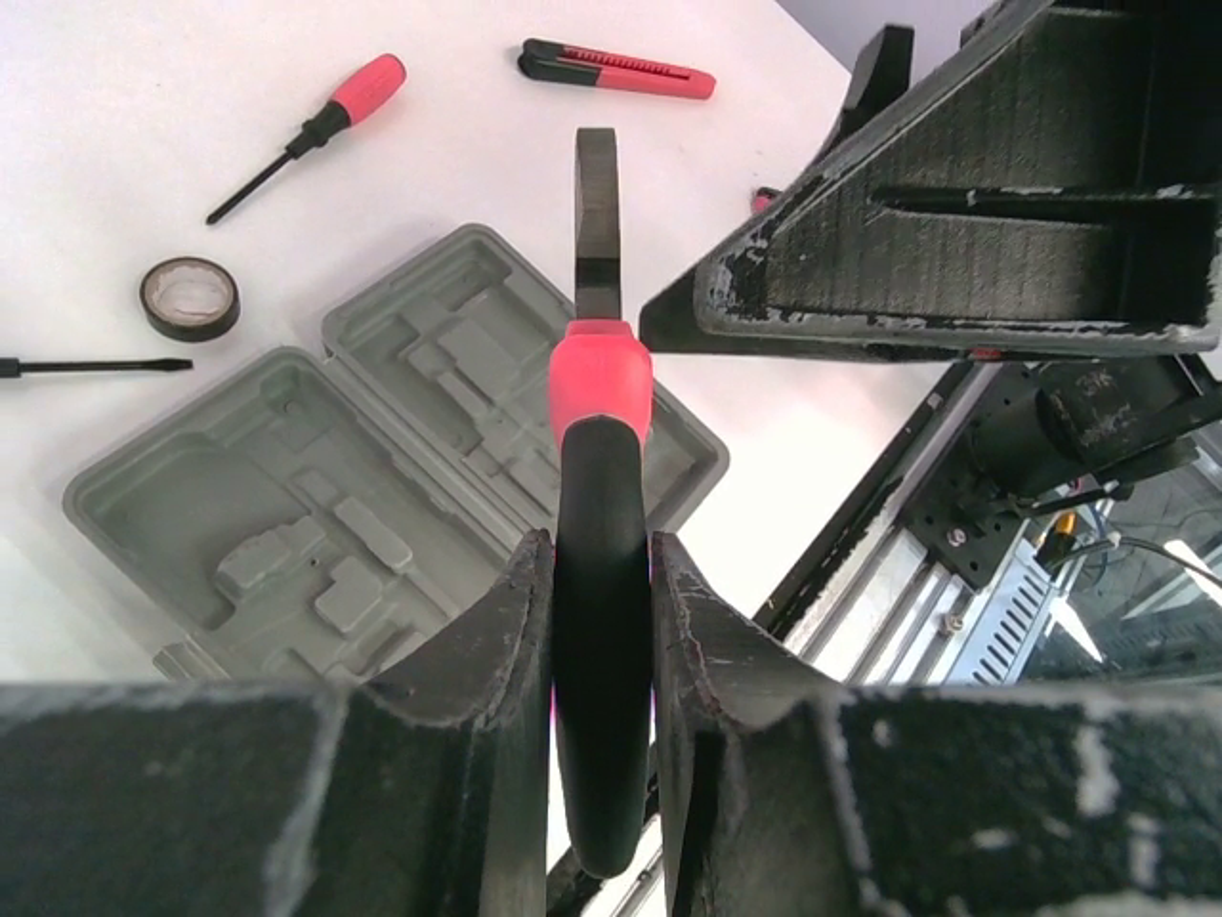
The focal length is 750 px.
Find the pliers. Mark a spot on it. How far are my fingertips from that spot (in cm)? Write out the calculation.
Where the fingertips would meet: at (605, 553), depth: about 14.9 cm
Pliers: at (600, 381), depth: about 14.9 cm
Forward = object depth - fingertip depth = 14.9 - 14.9 = 0.0 cm
Right of the fingertips: about -0.1 cm
Down from the fingertips: about -3.4 cm
Total distance = sqrt(forward^2 + right^2 + down^2) = sqrt(0.0^2 + (-0.1)^2 + (-3.4)^2) = 3.4 cm
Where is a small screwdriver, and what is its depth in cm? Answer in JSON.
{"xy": [367, 90], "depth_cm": 43.9}
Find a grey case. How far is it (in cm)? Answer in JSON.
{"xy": [325, 507], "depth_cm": 33.9}
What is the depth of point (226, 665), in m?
0.290
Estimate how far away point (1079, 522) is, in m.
0.528
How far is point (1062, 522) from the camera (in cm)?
52.2
